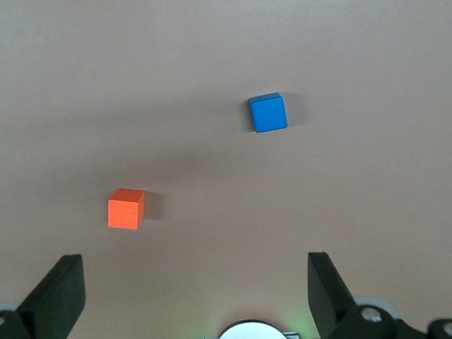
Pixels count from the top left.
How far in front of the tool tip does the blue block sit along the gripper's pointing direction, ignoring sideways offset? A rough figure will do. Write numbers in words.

forty-two centimetres

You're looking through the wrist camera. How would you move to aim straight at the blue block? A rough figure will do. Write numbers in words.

nine centimetres to the right / three centimetres up

